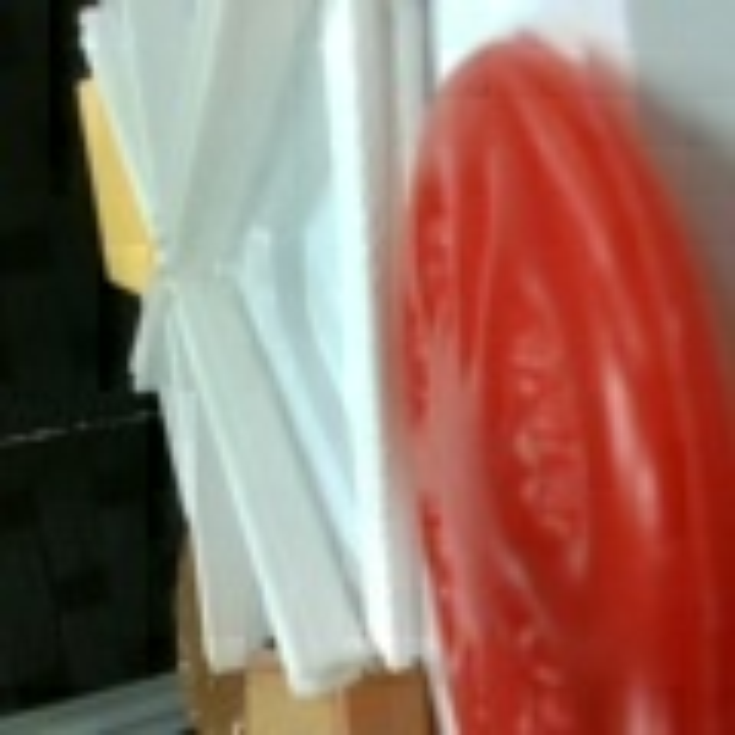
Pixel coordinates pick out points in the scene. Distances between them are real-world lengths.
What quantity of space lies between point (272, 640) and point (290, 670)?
8.1cm

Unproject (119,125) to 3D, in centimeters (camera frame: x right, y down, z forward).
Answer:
(-6.1, -6.0, 20.6)

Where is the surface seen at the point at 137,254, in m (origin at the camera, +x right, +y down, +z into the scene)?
(-0.079, -0.043, 0.284)

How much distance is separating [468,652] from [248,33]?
0.07 metres

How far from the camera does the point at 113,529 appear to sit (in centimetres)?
66.5

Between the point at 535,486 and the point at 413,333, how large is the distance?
1.60 inches

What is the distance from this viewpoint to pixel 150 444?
0.65m

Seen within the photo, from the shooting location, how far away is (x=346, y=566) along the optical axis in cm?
12.9

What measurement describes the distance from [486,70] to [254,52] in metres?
0.05

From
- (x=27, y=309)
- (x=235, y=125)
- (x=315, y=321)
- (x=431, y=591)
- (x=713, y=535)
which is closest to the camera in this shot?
(x=713, y=535)

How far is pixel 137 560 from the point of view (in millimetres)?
677

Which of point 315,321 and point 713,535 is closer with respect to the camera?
point 713,535

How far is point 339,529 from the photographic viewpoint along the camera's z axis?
13.2 cm

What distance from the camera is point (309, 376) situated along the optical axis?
149 mm

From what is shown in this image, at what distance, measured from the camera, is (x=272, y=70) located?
111 mm

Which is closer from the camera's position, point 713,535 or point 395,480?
point 713,535

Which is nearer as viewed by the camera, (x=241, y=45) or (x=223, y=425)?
(x=241, y=45)

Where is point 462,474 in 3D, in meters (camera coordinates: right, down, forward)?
(0.005, 0.006, 0.072)

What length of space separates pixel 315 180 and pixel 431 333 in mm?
65

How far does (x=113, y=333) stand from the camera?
624mm

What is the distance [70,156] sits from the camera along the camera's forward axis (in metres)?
0.58

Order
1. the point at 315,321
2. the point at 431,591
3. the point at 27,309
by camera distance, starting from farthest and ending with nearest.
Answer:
the point at 27,309 > the point at 315,321 > the point at 431,591

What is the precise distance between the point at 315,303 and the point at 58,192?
49.1 cm
